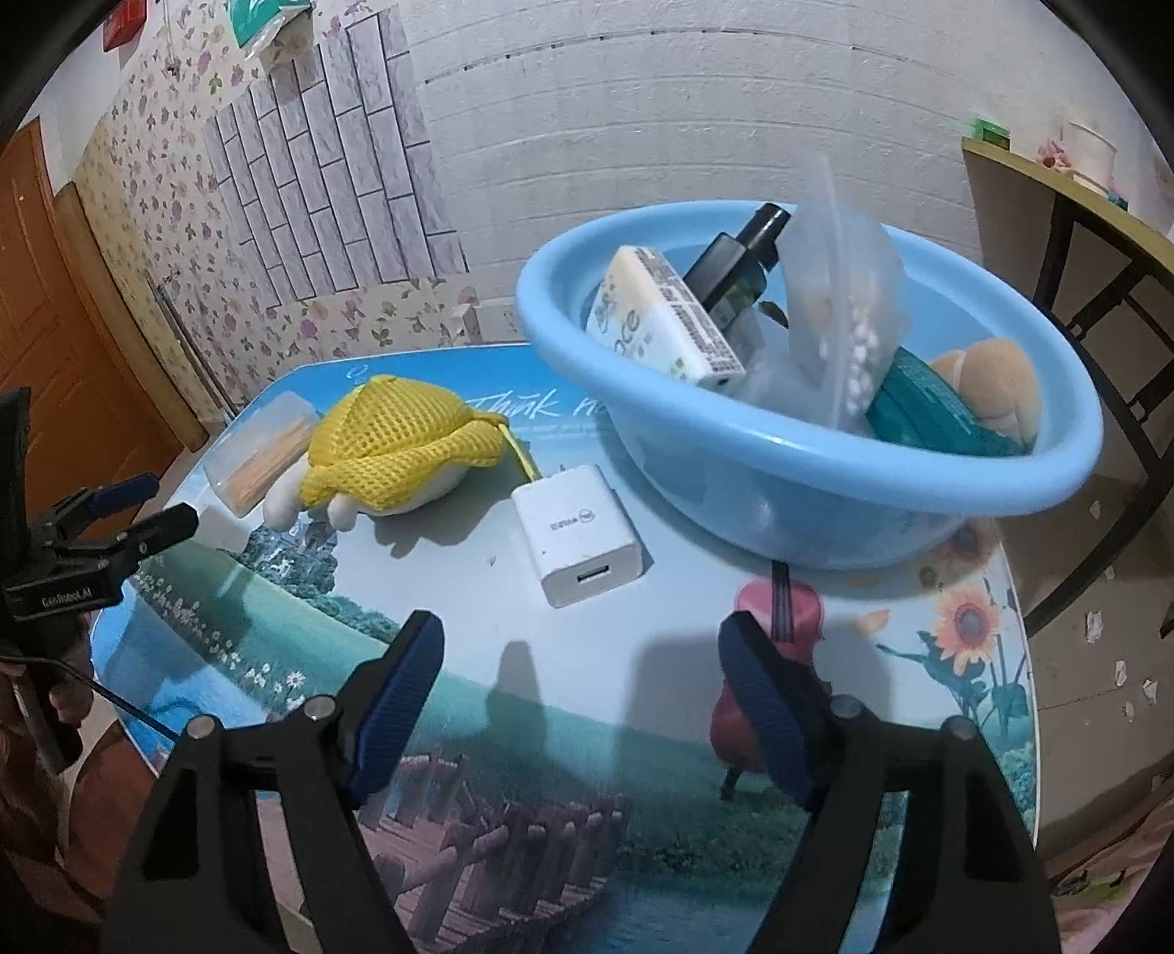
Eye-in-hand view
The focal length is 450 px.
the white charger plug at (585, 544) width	3.7 centimeters.
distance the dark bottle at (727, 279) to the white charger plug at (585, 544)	12.3 centimeters.
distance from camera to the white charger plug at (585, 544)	15.8 centimeters.
